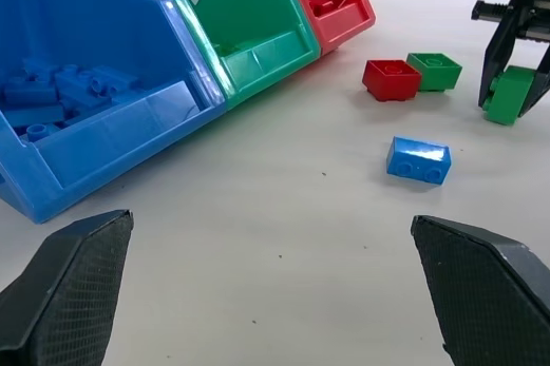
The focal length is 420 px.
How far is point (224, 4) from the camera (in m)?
0.345
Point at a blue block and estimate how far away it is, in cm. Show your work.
Pixel: (415, 159)
Edges: (387, 155), (450, 166)
Span in the image = √((450 - 387)² + (166 - 155)²) = 64 px
Real span ≈ 3.4 cm
Depth = focal length · real span / span in the image = 420 · 3.4 / 64 = 22.3 cm
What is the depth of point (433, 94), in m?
0.331
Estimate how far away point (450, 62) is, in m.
0.333
